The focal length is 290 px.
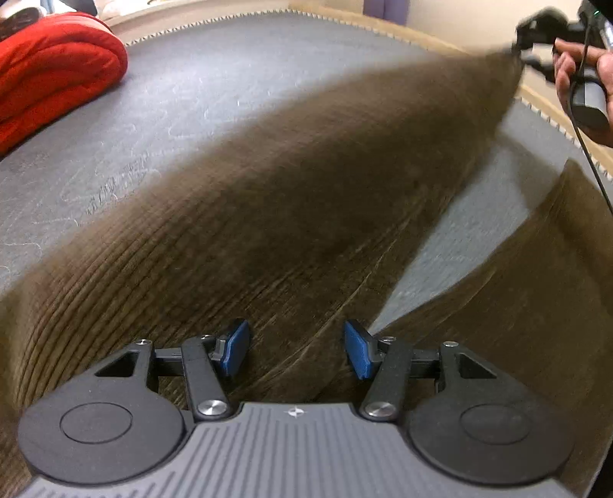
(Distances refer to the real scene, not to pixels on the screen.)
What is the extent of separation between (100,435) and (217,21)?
132.5 cm

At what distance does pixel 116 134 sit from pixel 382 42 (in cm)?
79.6

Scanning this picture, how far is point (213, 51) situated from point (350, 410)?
0.761m

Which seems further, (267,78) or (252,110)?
(267,78)

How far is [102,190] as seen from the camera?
26.9 centimetres

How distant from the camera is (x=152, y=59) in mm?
560

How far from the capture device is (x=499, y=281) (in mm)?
218

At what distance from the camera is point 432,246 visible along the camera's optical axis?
0.235 meters

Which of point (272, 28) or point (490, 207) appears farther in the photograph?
point (272, 28)

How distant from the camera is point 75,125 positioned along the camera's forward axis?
1.213 ft

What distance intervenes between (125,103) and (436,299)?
56.5 centimetres

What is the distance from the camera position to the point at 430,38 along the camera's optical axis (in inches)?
26.34

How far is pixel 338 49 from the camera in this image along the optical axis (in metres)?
0.581

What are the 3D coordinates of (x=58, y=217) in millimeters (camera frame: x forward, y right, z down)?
(246, -285, -45)

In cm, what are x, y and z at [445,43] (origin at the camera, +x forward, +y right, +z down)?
(64.7, 47.0, -68.4)

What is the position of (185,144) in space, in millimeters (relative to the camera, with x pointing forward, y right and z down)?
(314, -141, -136)

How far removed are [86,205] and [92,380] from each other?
283mm

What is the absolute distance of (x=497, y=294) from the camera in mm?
211

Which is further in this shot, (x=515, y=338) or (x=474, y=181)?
(x=474, y=181)

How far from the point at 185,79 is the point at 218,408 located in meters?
0.573

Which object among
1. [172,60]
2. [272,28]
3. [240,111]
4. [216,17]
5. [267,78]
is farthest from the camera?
[216,17]

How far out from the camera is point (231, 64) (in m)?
0.487

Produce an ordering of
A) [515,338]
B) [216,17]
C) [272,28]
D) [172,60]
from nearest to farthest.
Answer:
[515,338]
[172,60]
[272,28]
[216,17]
